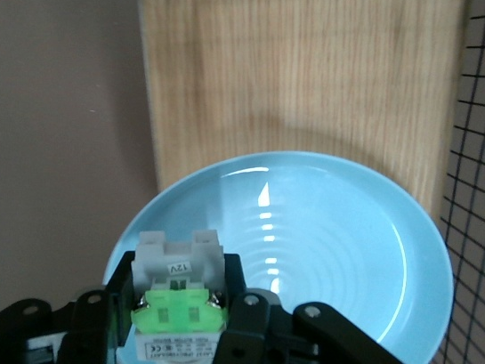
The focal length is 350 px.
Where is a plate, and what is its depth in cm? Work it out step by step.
Pixel: (321, 230)
Edges: (153, 200), (452, 282)
Span in the image = √((452 − 153)² + (282 − 200)²) = 310 px
Physical span ≈ 16.0 cm
Depth = focal length × physical span ÷ span in the image = 350 × 16.0 ÷ 310 = 18.1 cm
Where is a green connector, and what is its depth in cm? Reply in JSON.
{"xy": [173, 311], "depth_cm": 13.1}
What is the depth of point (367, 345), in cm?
9.3
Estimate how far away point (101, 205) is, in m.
0.358
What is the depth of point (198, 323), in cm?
13.2
